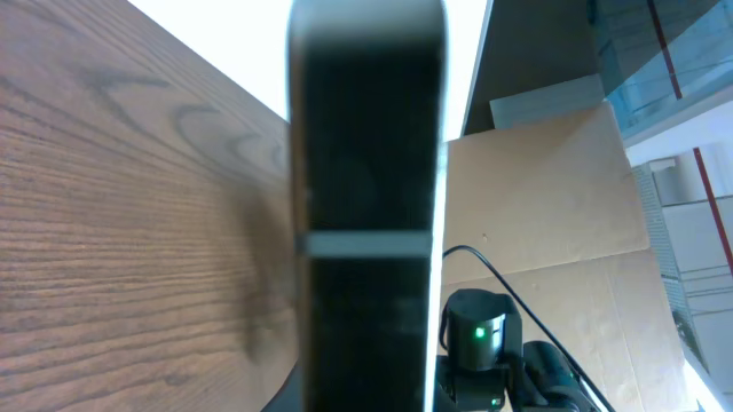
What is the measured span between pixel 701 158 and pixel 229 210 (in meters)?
3.601

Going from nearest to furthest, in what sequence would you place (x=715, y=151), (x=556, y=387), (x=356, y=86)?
1. (x=356, y=86)
2. (x=556, y=387)
3. (x=715, y=151)

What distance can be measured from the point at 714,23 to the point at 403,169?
3.301 meters

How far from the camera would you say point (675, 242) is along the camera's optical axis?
2.927 metres

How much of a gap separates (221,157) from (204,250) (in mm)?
129

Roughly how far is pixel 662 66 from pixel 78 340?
11.705ft

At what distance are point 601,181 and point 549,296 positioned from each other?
13.60 inches

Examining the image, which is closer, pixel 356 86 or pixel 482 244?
pixel 356 86

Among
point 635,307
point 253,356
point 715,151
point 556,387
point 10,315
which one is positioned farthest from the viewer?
point 715,151

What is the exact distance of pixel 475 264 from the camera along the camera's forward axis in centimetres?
105.0

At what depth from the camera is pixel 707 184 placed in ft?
9.159

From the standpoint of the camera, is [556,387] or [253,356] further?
[253,356]

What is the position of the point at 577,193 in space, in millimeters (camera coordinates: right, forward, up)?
(568, 1014, 35)

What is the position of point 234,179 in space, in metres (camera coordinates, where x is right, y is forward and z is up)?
(-0.175, 0.477, 0.035)

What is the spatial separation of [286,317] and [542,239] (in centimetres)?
76.9

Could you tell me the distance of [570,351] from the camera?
979 millimetres

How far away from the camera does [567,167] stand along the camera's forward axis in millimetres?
1026

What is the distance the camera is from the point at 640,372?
3.080 feet

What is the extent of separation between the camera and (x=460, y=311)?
35.8 cm

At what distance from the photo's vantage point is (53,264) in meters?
0.230

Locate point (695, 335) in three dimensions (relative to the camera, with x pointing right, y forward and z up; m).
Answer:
(2.510, 2.842, -0.998)

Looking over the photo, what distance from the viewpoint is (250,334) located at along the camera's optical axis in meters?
0.436

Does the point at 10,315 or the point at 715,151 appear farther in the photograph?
the point at 715,151
